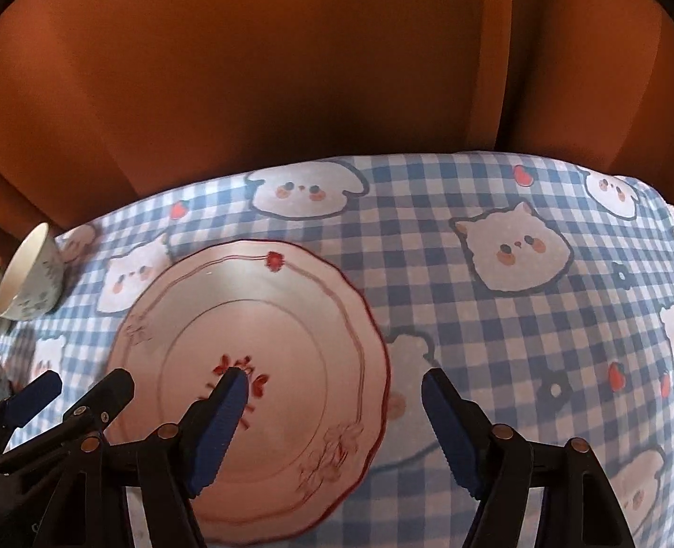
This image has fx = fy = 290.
Operator: How far does the camera sit from the point at (155,99) in millimetres? Roughly is fine.
Robot: Around 192 millimeters.
Operator: How far does the camera sit from the point at (240,445) in millimetres? Roughly is fine.
Robot: Around 138 millimeters.
Operator: How far does the camera sit from the point at (351,536) in millimetres? Roughly is fine.
Robot: Around 109 millimeters.
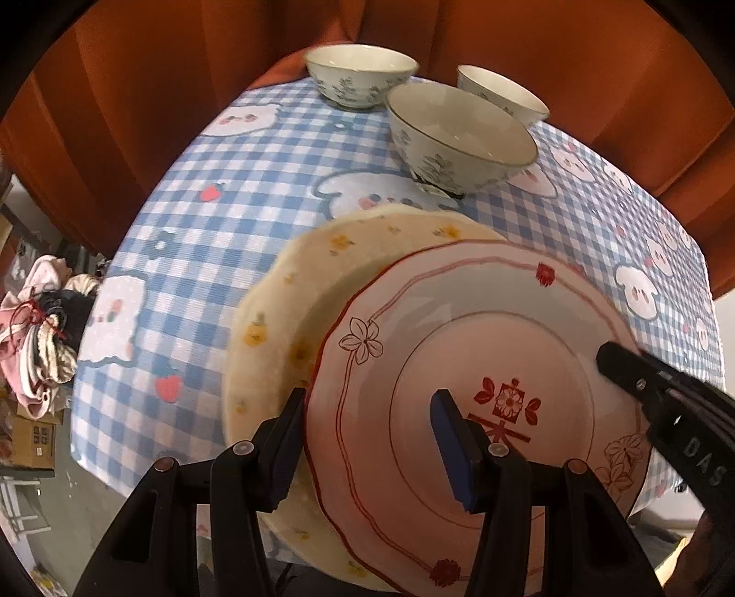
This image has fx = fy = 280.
Operator: How far does the camera sit from the point at (514,340) in millimetres? Roughly is fine.
Robot: Around 135 millimeters.
Operator: How far does the camera sit from the point at (285,416) in millimetres? Roughly is fine.
Robot: Around 93 millimeters.
Operator: How far does the camera sit from the point at (606,401) in millimetres? Roughly is fine.
Robot: Around 109 millimeters.
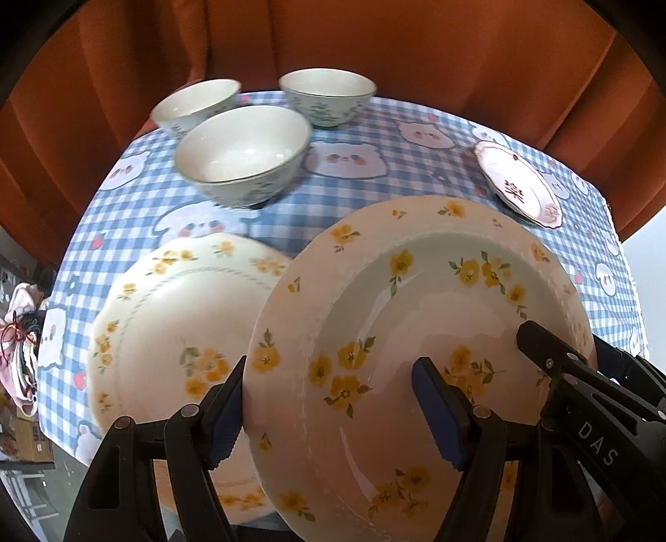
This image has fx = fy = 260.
Operator: How far does the camera sit from the point at (473,375) in millimetres? Roughly is fine.
Robot: Around 123 millimeters.
Operator: How far does the camera sit from the point at (475,244) in millimetres? Roughly is fine.
Robot: Around 124 millimeters.
Operator: How far does the camera sit from the point at (238,149) in millimetres? Roughly is fine.
Robot: Around 225 millimeters.
